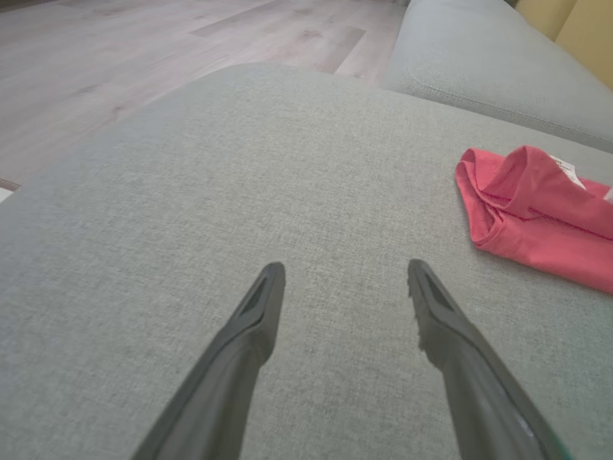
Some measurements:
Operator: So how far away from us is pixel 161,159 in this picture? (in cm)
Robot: The depth is 24.5cm.
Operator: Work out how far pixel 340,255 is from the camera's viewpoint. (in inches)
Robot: Roughly 7.3in from the viewpoint.
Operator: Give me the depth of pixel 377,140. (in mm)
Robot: 281mm or so.
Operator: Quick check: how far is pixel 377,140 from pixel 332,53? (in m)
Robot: ~1.602m
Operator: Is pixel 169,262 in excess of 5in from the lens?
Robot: Yes
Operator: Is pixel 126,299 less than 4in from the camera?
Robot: No
